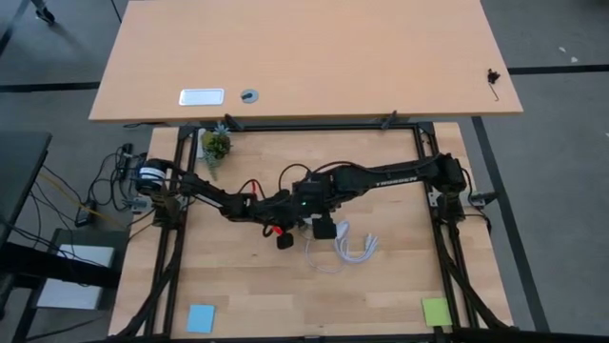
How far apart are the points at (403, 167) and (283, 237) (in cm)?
43.8
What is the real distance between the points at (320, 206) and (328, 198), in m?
0.090
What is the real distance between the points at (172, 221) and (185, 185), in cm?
27.2
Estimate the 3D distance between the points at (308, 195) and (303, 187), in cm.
2.8
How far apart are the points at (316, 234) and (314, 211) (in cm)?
6.3
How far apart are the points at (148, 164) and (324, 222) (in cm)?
45.6
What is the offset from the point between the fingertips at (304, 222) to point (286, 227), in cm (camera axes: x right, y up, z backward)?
-5.3, -0.1, 7.9
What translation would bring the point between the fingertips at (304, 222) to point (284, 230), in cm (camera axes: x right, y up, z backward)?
-6.2, -1.1, 7.4
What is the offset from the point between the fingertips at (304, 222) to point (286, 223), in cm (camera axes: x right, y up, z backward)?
-5.3, 1.2, 9.0
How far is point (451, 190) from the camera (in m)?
0.688
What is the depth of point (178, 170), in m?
0.725
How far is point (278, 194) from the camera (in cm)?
100.3
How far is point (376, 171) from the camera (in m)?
0.677
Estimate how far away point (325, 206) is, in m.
0.776
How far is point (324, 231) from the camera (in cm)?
80.2
